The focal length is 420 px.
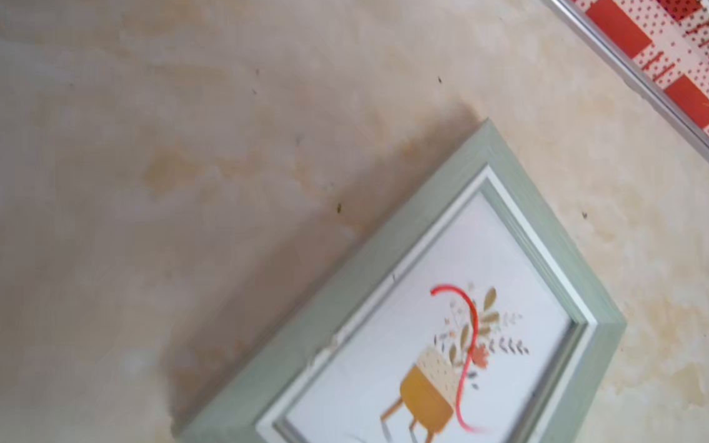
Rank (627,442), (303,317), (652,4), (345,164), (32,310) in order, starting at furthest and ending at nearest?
(652,4) > (627,442) > (345,164) > (303,317) > (32,310)

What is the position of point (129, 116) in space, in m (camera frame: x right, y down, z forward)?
(-0.085, -0.038, 0.173)

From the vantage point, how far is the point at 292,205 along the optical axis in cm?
18.9

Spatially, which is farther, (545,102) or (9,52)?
(545,102)

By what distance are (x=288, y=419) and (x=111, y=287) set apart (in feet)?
0.260

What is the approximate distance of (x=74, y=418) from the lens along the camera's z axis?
144mm

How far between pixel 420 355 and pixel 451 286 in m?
0.037

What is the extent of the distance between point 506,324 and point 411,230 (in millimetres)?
73

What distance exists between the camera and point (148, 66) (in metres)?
0.180

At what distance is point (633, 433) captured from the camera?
0.239m

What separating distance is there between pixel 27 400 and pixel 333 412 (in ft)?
0.333

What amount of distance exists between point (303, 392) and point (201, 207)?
8.1 cm

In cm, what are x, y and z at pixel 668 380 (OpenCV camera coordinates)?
(21.7, 10.3, 26.5)

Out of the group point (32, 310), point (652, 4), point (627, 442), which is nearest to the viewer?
point (32, 310)

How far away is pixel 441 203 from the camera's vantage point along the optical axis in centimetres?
21.9

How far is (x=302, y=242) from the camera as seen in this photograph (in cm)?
18.7

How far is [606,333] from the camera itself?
0.247 m

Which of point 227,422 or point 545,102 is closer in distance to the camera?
point 227,422

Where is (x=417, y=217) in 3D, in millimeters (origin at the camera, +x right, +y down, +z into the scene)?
(33, -2, 212)

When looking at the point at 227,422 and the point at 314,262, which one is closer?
the point at 227,422

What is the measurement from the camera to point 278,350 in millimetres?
172

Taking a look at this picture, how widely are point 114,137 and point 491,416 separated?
0.666ft

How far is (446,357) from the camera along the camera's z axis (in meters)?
0.200
